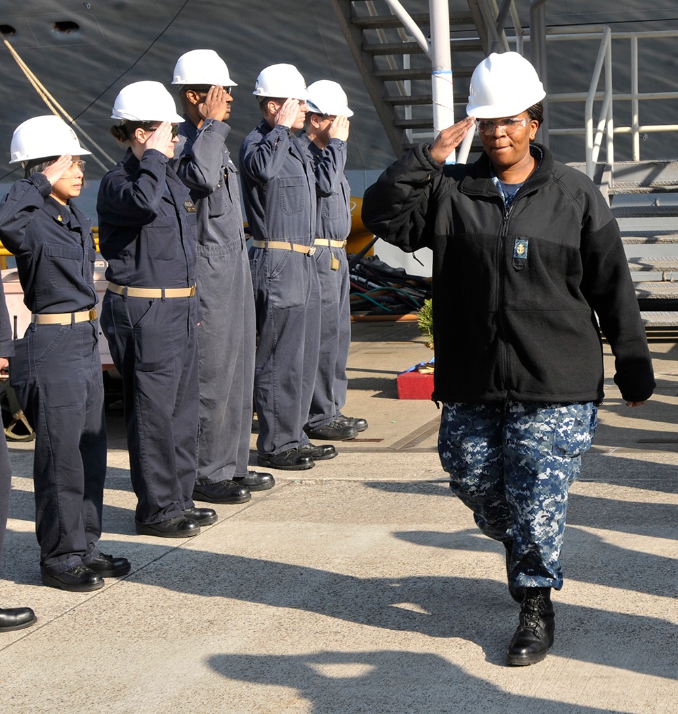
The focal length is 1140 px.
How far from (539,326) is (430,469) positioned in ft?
8.72

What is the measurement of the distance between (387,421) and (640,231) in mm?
4804

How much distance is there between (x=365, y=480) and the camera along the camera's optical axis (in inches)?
235

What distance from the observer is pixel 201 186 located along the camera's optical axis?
17.3ft

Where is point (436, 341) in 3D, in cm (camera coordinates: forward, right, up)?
(376, 32, 5)

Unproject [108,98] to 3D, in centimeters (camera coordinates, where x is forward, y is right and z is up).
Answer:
(1580, -319, 357)

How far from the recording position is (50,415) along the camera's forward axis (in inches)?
174

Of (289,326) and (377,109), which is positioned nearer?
(289,326)

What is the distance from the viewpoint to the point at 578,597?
4.11m

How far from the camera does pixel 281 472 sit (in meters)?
6.25

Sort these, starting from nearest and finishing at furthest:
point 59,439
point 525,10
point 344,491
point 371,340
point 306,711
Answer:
point 306,711 → point 59,439 → point 344,491 → point 371,340 → point 525,10

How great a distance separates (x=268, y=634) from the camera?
12.9 feet

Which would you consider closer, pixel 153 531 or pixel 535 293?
pixel 535 293

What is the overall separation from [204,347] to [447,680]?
2.55 meters

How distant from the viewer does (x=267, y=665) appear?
364 cm

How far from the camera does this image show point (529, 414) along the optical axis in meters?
3.57

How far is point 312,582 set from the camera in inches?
174

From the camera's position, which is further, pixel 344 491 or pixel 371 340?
pixel 371 340

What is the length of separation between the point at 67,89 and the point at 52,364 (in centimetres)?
1236

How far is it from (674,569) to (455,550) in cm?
87

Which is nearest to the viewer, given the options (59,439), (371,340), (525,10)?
(59,439)

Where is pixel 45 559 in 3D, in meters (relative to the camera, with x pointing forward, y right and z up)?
(4.54, -1.17, -0.81)

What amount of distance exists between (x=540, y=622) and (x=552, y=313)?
978 millimetres
